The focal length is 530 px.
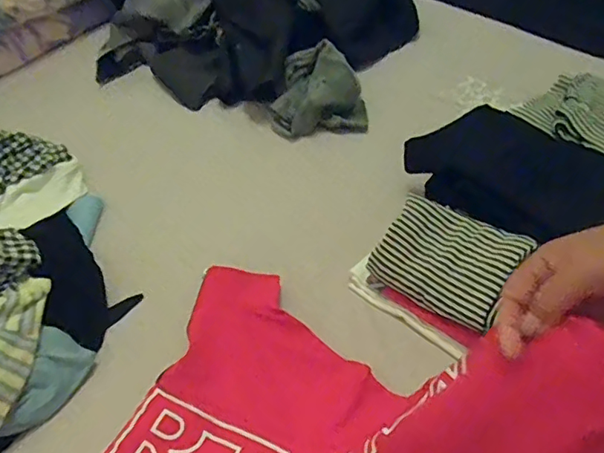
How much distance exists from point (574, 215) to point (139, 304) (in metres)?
0.598

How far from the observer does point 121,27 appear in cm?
114.6

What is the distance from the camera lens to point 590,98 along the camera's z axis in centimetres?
85.7

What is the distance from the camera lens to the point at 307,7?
44.58 inches

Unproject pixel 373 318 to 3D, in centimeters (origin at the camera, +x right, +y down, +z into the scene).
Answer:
(9.9, 12.7, 73.5)

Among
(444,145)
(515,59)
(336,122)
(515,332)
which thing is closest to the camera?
(515,332)

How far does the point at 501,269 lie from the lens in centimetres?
63.5

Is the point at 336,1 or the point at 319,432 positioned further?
the point at 336,1

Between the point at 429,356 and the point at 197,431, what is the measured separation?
298 mm

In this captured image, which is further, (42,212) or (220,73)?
(220,73)

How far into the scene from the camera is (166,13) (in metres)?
1.110

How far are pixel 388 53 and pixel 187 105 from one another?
447 mm

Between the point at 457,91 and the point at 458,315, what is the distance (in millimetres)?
570

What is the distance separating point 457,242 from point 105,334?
479mm

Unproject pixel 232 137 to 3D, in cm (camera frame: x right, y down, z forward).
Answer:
(-13.0, -16.7, 100.3)

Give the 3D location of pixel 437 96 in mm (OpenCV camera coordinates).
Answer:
(276, -265, 1087)

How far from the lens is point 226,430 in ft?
2.014

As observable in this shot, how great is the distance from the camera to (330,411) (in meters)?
0.607

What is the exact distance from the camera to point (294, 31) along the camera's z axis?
1.085 metres

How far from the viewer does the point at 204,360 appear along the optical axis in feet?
2.172

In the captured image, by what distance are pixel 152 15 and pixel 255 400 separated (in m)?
0.851

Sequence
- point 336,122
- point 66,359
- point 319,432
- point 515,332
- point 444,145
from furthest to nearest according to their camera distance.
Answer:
point 336,122, point 444,145, point 66,359, point 319,432, point 515,332

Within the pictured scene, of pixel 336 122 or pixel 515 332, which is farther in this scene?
pixel 336 122
